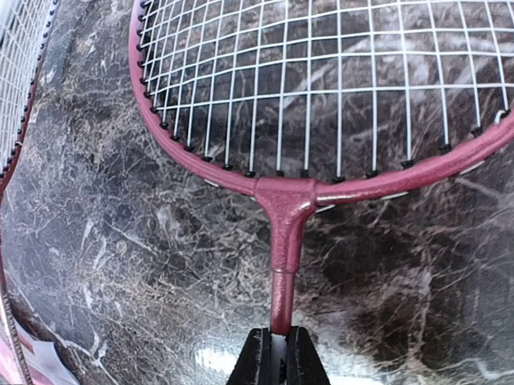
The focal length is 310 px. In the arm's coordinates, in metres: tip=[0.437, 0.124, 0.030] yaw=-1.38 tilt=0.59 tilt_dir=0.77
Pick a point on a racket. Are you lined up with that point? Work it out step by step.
Racket: pixel (309, 92)
Where the gripper would land: (278, 340)
Gap right in the picture ≈ 0.008 m
Gap up in the picture ≈ 0.087 m
Picture right, in the arm's axes = (cos(yaw), sin(yaw)) = (cos(-1.38), sin(-1.38)) = (0.190, -0.982)
Picture up, in the arm's axes = (-sin(yaw), cos(yaw)) = (0.982, 0.190)
Move = gap right × picture right + gap up × picture up = 0.008 × (0.190, -0.982) + 0.087 × (0.982, 0.190) = (0.087, 0.009) m
Target = tip + move = (0.437, 0.124) + (0.087, 0.009) = (0.524, 0.133) m
Length of the move = √(0.087² + 0.009²) = 0.087 m
Lined up (within 0.02 m)? 0.087 ≥ 0.02, so no
